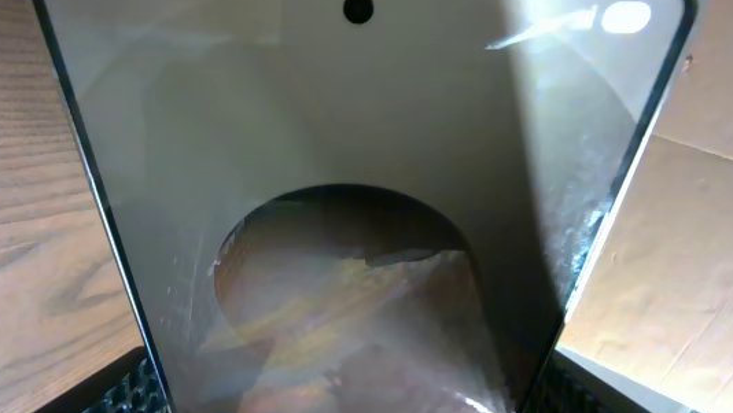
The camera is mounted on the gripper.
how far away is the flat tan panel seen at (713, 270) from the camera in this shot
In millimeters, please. 746 millimeters
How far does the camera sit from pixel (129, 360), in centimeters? 8.0 centimeters
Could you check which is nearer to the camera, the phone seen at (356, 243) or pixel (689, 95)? the phone seen at (356, 243)
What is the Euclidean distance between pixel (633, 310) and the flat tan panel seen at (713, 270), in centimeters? 13.5 centimeters
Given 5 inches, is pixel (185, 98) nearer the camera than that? yes
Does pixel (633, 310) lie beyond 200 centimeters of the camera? no
